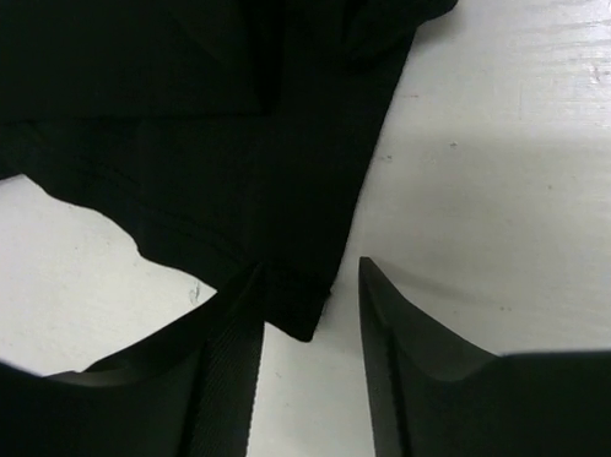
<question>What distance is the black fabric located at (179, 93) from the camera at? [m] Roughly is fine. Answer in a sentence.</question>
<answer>Its depth is about 0.16 m.</answer>
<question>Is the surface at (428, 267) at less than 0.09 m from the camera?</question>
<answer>no</answer>
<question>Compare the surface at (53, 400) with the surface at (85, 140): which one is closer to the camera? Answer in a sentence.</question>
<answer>The surface at (53, 400) is nearer the lens.</answer>
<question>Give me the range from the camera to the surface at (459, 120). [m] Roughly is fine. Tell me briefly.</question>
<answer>Maybe 0.13 m.</answer>
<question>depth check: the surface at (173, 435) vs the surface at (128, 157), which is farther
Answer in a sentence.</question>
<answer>I think the surface at (128, 157).</answer>
